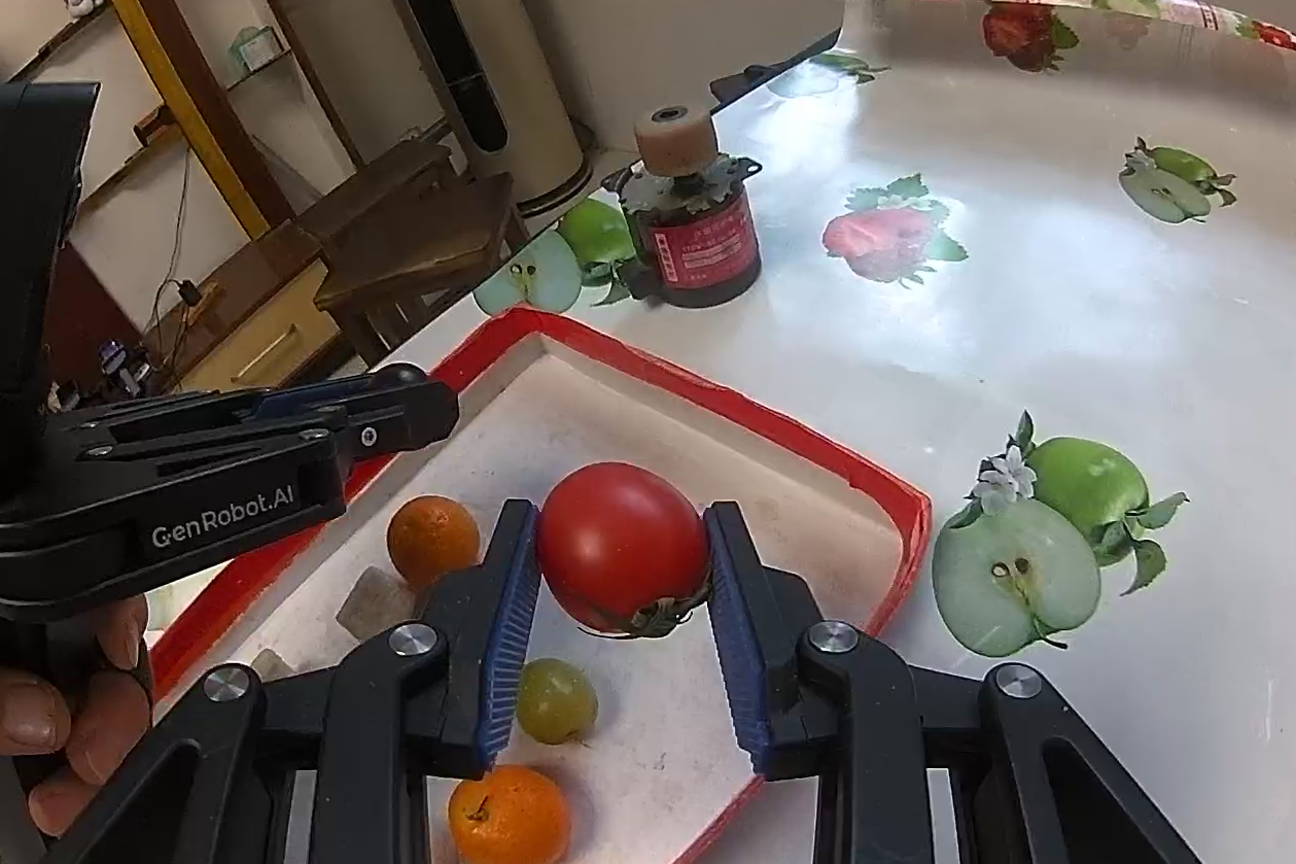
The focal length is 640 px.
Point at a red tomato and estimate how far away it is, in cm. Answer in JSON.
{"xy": [620, 541], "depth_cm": 10.6}
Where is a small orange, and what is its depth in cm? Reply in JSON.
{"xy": [511, 820], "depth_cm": 13.3}
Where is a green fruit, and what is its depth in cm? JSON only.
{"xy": [1014, 579], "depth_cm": 16.3}
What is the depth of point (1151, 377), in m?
0.19
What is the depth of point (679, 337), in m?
0.29
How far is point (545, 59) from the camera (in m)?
2.02
